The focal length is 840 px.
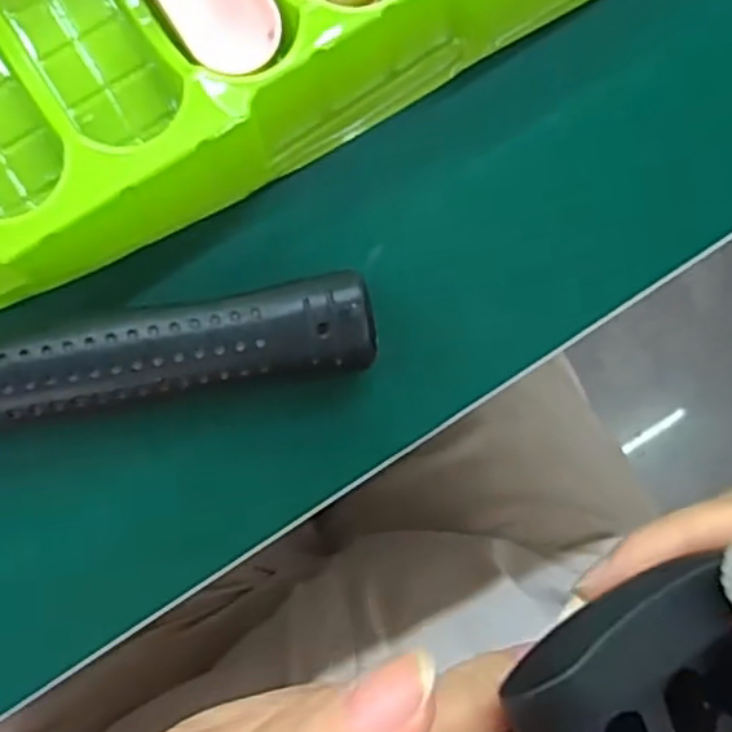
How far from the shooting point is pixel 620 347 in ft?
3.413

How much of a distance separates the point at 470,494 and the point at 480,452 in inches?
0.85

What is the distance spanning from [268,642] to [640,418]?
795 mm

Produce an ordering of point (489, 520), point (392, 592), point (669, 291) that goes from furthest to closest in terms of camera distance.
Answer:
point (669, 291), point (489, 520), point (392, 592)

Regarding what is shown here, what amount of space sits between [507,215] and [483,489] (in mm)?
223

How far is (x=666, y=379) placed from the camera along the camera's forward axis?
1.066m

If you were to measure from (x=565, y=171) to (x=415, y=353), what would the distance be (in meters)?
0.063

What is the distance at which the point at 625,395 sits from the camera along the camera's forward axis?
1.056 m

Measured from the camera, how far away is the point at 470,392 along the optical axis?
0.746 ft

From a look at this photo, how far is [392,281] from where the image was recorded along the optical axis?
222 millimetres

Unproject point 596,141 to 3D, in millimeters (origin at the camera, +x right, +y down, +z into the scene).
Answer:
(61, -60, 231)

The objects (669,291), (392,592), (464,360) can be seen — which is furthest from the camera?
(669,291)

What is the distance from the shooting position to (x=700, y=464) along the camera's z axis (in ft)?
3.561

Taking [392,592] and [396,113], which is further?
[392,592]

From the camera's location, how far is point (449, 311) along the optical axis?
0.226m

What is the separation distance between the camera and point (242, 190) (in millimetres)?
207

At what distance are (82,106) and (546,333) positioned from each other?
13.3 centimetres

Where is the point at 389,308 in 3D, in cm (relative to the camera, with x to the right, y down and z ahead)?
(0.6, -1.5, 22.3)

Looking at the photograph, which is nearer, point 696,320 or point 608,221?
point 608,221

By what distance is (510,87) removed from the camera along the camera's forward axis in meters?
0.226

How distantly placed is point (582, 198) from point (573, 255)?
0.051 feet

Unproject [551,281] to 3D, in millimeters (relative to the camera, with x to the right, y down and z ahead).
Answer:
(49, -23, 229)

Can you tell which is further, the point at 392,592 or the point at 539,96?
the point at 392,592
